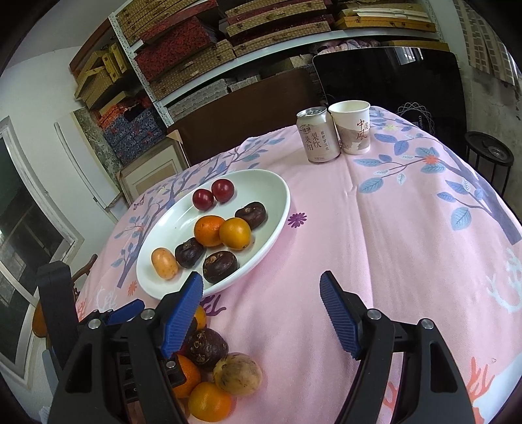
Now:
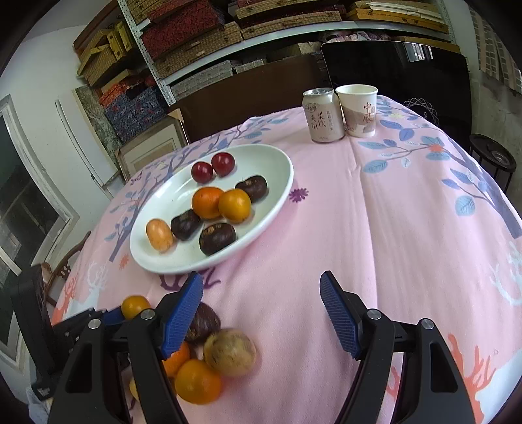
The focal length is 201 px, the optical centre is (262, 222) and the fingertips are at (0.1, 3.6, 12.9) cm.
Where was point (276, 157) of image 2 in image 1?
[273, 182]
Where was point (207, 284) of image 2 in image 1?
[214, 311]
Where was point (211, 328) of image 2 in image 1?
[219, 353]
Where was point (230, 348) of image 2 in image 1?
[237, 372]
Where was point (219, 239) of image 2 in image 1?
[221, 268]
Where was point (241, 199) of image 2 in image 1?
[241, 227]
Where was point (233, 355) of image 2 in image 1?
[240, 378]
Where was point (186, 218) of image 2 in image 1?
[189, 246]
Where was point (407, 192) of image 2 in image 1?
[403, 210]
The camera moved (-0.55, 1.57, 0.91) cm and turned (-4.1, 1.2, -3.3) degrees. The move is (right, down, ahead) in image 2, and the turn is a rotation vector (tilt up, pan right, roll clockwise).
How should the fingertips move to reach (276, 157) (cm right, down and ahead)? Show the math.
Match in image 1: (273, 182)
Lens distortion: too large to triangulate
Depth by eye ≈ 28.0 cm
Right of the camera ≈ 2.1 cm
Down from the camera ≈ -9.4 cm
From the fingertips = (right, down, depth) − fingertips = (2.1, -9.4, 28.0) − (0.1, 3.6, 12.9) = (2.0, -13.0, 15.1) cm
If I closed now, would that point be between the fingertips? no
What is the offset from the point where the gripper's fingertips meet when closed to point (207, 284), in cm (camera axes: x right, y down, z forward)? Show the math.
Match in image 1: (214, 311)
Lens distortion: small
Corrected for the turn = (214, 311) rotated by (4.1, -1.2, 3.3) degrees = (206, 292)
Shift in y = 292 − 284 = 8 px, too small to triangulate
Depth by eye ≈ 20.1 cm
Right of the camera ≈ -5.8 cm
Down from the camera ≈ 6.5 cm
From the fingertips = (right, down, depth) − fingertips = (-5.8, 6.5, 20.1) − (0.1, 3.6, 12.9) = (-5.9, 2.9, 7.2) cm
If I closed now, would that point be between the fingertips? no
